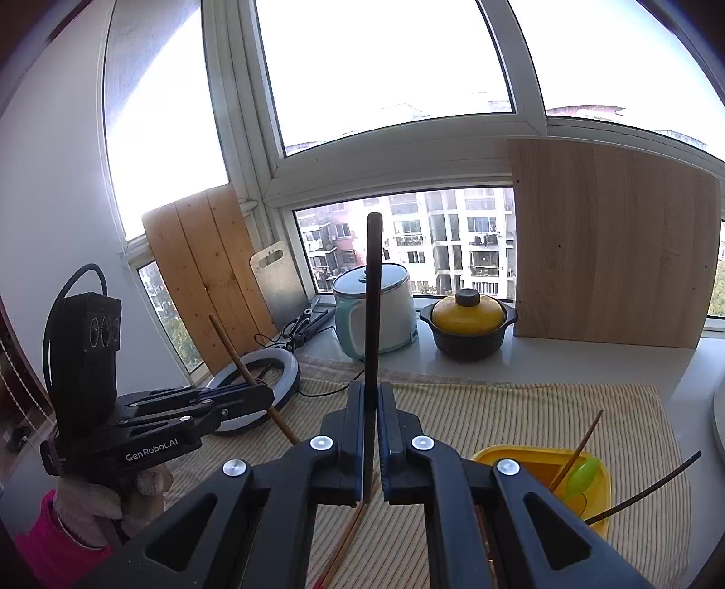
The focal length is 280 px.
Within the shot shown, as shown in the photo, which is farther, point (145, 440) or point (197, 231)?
point (197, 231)

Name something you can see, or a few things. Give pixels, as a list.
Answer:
- green spoon (582,474)
- dark chopstick (372,295)

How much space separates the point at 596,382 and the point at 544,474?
309 millimetres

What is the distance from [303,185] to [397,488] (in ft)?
2.40

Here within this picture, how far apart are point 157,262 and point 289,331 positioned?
41.1 centimetres

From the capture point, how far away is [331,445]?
0.254ft

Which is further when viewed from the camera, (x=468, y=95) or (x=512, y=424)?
(x=468, y=95)

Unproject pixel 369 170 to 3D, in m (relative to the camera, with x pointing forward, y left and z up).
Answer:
(0.571, -0.011, 0.327)

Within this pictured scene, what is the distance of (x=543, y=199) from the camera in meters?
0.41

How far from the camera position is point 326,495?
0.214ft

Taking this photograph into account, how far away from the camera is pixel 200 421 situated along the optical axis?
13.3cm

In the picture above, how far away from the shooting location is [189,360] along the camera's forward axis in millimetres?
609

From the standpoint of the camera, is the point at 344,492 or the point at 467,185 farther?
the point at 467,185

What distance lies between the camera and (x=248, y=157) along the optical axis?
0.66m

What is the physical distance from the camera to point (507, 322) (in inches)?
18.97

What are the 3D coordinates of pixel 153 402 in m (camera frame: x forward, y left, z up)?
(0.157, 0.157, -0.065)

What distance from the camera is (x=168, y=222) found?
48.2 cm

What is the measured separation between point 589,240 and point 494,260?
0.25 metres
